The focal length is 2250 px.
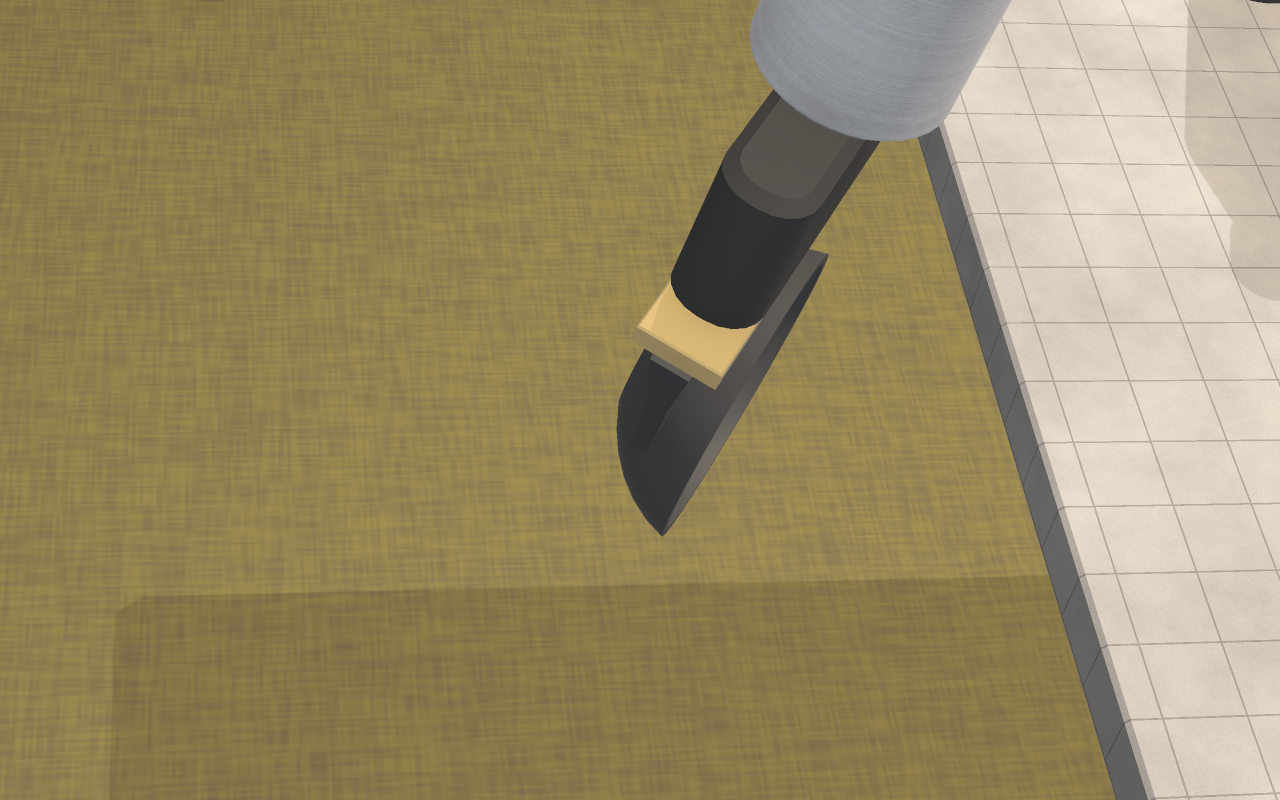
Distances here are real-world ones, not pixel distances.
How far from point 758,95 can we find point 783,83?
1.93 metres

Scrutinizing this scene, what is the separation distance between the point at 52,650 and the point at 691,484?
1305 millimetres

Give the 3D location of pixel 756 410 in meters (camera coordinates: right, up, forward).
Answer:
(0.110, -0.010, 2.124)

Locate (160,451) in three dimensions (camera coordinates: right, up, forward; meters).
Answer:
(-0.425, -0.046, 1.999)

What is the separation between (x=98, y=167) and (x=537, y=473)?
56.4 centimetres

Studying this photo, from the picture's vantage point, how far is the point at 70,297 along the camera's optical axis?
210.7 centimetres

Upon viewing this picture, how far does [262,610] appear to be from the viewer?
1.90 m

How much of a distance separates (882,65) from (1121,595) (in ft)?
1.36

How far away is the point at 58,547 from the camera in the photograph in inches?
75.45

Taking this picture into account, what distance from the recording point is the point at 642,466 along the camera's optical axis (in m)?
0.60

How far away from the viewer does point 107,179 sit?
2.22 metres

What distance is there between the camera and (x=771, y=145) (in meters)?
0.52

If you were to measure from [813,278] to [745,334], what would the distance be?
0.10 m

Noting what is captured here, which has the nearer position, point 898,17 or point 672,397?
point 898,17

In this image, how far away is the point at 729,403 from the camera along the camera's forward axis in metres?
0.58

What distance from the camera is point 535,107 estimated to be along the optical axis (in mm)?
2368

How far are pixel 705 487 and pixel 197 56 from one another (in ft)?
2.44

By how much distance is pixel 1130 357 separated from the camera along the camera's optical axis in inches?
37.66

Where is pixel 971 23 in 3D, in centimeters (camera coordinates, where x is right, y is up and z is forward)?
(7.3, 8.3, 50.0)
